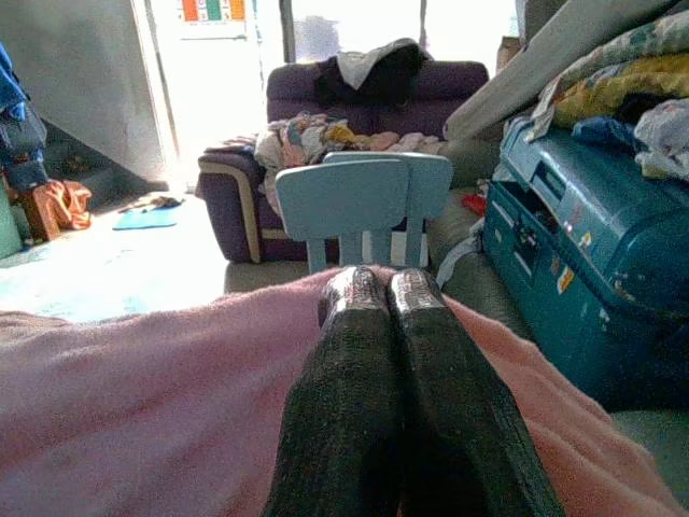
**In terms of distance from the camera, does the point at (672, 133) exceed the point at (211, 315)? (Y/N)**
Y

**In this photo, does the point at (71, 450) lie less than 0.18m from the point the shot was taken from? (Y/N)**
Y

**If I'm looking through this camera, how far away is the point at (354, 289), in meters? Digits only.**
0.085

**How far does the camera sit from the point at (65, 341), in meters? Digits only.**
0.115

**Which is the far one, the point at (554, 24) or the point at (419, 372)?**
point at (554, 24)

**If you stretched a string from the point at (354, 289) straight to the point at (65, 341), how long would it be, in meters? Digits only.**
0.083

